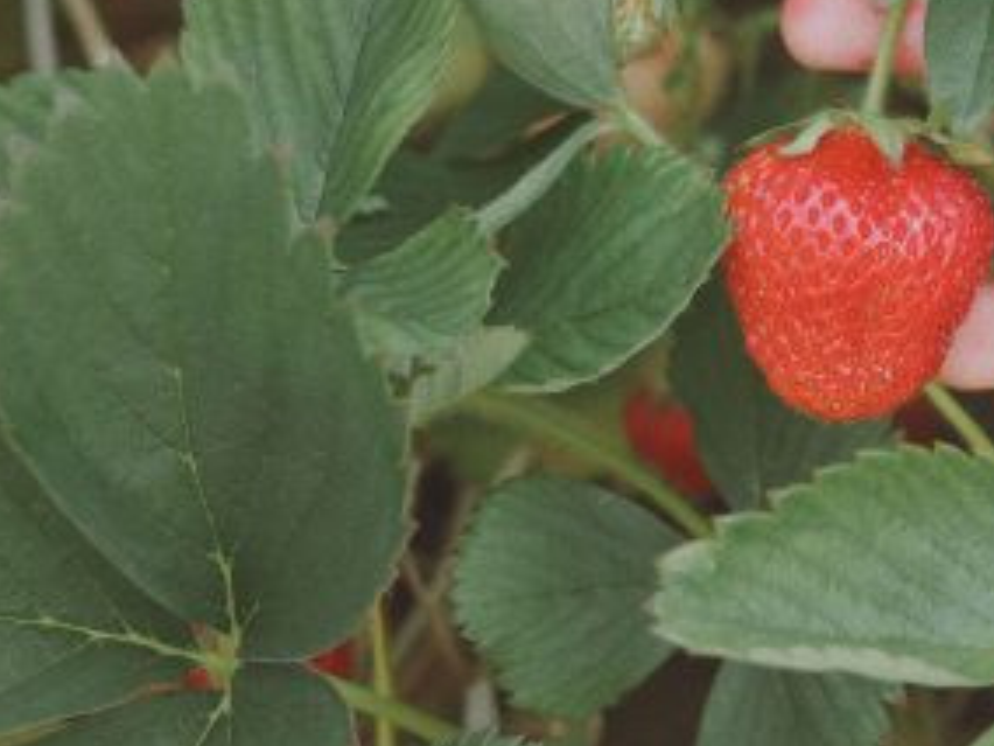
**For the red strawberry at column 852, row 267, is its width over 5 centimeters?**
No

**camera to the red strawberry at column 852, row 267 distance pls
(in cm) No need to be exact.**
41

